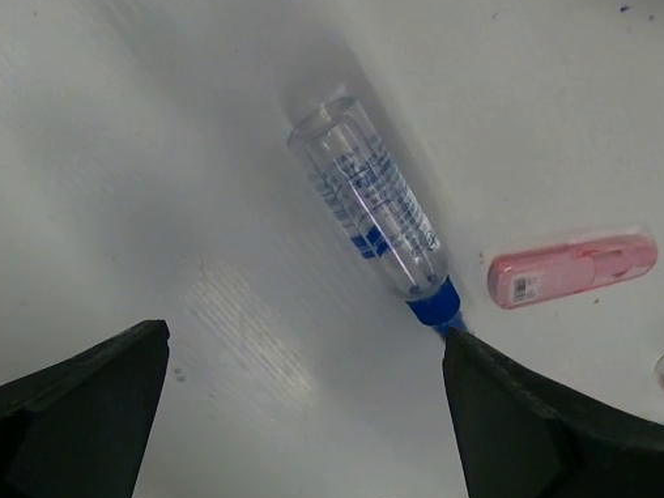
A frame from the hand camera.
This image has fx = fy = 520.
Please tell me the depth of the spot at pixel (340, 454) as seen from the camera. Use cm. About 29.6 centimeters
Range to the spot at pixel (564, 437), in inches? About 2.9 inches
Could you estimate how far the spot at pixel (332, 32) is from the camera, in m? About 0.197 meters
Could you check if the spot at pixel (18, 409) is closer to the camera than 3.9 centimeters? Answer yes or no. No
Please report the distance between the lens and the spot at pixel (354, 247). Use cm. About 23.7 centimeters
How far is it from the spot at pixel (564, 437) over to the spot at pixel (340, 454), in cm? About 24.3 centimeters
